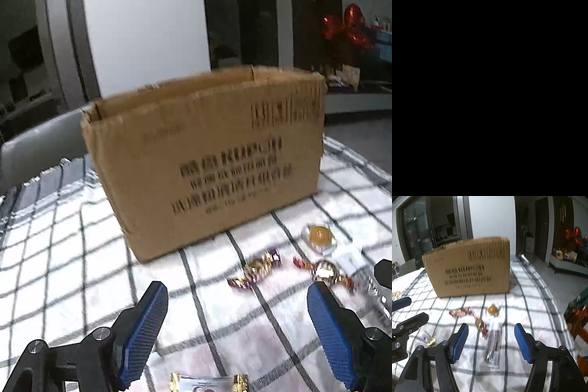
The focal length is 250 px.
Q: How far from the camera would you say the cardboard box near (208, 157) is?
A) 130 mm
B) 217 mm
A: B) 217 mm
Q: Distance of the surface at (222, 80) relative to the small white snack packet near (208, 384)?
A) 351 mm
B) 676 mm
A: A) 351 mm
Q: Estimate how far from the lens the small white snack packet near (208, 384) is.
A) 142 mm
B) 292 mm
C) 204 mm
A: A) 142 mm
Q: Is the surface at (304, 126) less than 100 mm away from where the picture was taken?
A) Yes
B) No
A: B) No
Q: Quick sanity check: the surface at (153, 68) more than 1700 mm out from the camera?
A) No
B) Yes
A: A) No
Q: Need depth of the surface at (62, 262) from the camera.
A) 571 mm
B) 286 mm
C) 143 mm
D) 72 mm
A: B) 286 mm
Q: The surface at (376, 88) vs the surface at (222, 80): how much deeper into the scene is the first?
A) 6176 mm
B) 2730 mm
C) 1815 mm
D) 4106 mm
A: C) 1815 mm
